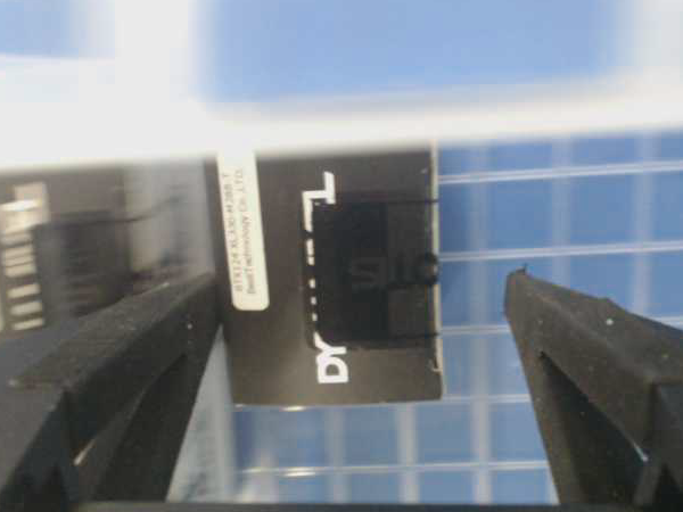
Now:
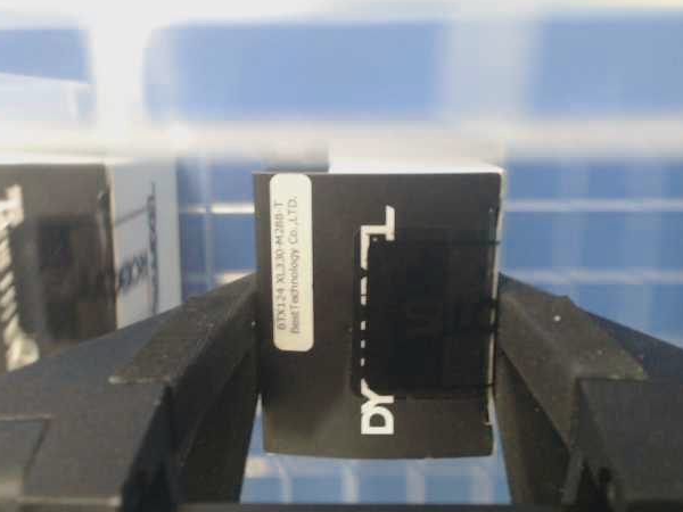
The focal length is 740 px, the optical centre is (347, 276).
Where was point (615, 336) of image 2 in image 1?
on the gripper
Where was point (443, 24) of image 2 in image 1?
out of view
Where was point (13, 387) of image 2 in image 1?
on the gripper
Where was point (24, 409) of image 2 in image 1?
on the gripper
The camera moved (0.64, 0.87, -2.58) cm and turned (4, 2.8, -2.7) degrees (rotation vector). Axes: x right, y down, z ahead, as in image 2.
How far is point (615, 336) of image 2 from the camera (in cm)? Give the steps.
Same point in image 1: it moves with the camera, so can't triangulate
Depth by eye ≈ 10.4 cm
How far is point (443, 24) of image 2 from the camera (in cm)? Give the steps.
Same point in image 1: out of view, so can't triangulate
Depth by eye ≈ 21.3 cm
